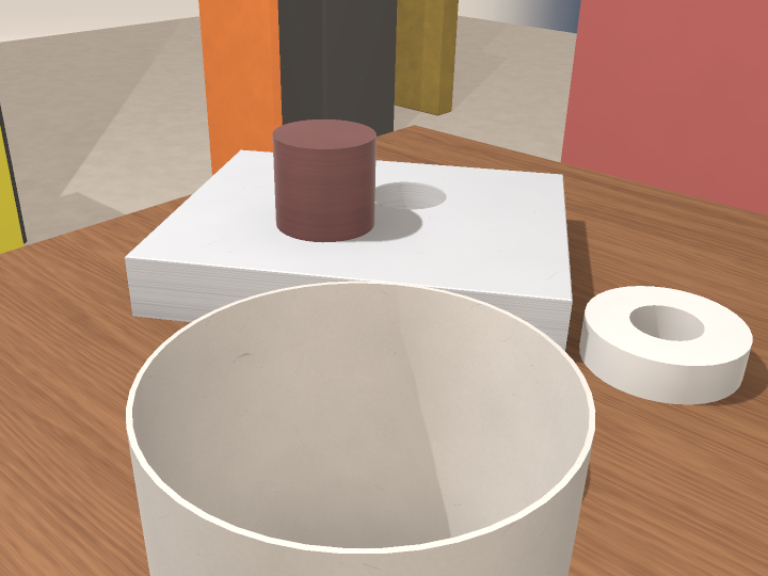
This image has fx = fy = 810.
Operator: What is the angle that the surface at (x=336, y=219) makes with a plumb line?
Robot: 0 degrees
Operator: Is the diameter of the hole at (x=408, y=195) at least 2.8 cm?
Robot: yes
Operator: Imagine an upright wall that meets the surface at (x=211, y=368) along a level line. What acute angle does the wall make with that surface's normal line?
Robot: 90 degrees
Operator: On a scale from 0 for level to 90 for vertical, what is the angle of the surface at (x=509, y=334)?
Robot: 90 degrees
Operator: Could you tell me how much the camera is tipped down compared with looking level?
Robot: 27 degrees
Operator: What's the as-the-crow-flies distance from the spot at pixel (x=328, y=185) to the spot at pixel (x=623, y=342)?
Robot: 15.2 cm
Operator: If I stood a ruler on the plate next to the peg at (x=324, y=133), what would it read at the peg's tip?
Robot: 4.7 cm
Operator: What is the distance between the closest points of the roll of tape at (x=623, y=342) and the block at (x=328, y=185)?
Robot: 0.7 cm
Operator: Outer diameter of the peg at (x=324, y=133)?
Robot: 5.1 cm
